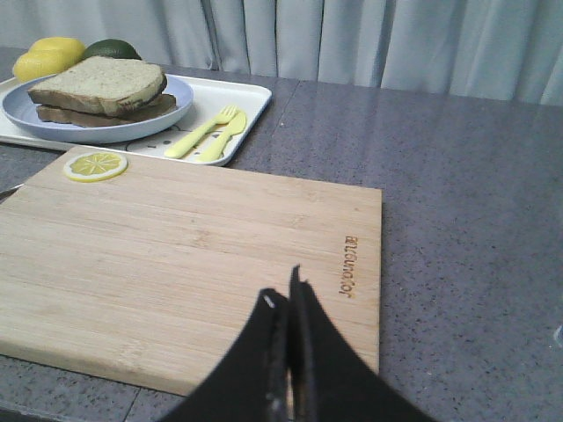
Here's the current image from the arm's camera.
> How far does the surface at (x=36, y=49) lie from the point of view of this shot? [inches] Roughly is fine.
25 inches from the camera.
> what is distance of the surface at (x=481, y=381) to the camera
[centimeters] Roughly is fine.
Around 27 centimeters.
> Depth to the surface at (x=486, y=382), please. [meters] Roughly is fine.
Close to 0.27 meters.
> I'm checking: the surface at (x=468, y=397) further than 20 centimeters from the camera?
yes
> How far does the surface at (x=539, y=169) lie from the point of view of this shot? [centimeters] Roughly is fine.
It's about 52 centimeters away.
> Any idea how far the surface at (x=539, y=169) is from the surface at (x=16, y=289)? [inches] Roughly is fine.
Looks like 21 inches.
